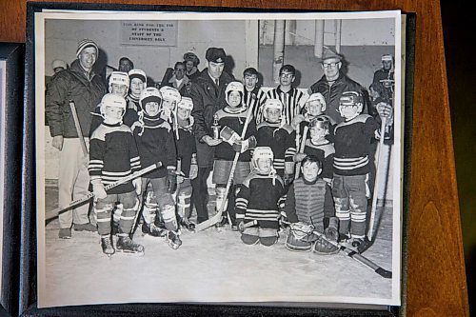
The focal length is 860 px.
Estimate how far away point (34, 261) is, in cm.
59.9
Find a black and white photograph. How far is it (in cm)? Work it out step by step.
Position in the image: (217, 156)
Edges: (37, 153), (400, 162)
Span in the image = sqrt((400 - 37)**2 + (162 - 153)**2) = 363 px
Actual span ~ 25.2 cm
Depth = focal length * actual span / span in the image = 860 * 25.2 / 363 = 59.7 cm
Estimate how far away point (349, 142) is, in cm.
59.9
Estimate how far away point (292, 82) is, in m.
0.600
